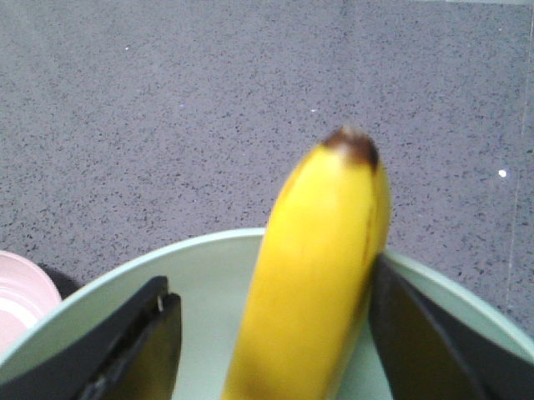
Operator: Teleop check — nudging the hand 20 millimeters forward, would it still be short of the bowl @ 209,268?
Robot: yes
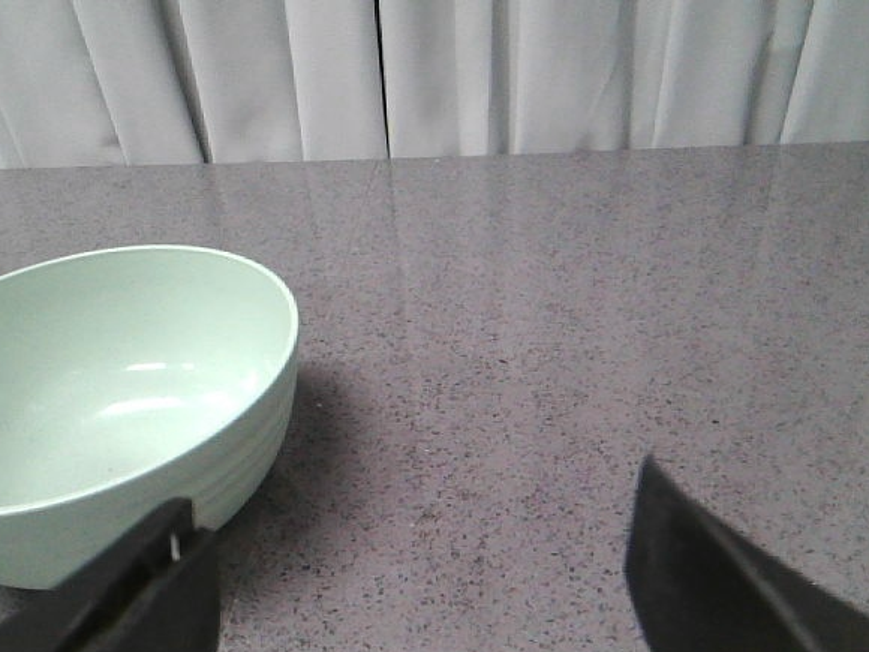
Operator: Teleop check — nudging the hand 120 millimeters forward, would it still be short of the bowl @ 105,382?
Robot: yes
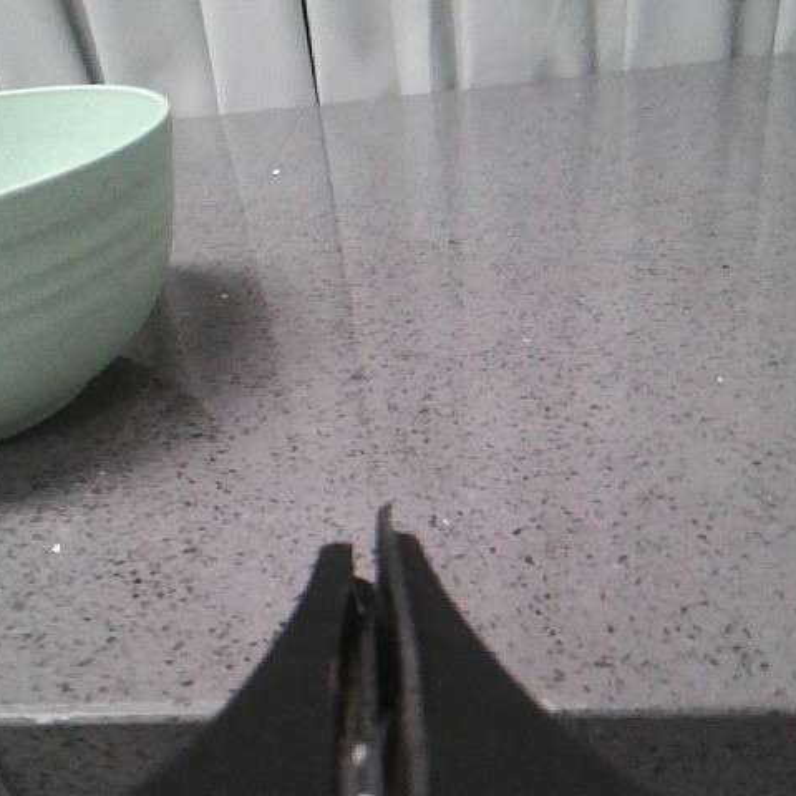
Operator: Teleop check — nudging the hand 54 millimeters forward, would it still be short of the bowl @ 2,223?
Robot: yes
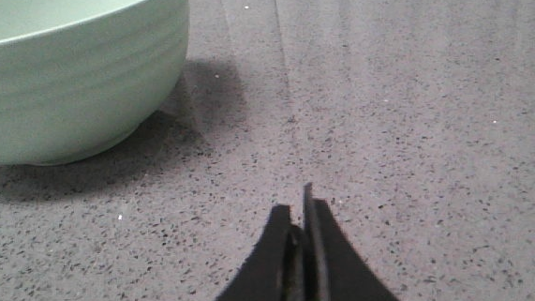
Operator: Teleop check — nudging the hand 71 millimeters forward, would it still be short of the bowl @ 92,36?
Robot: yes
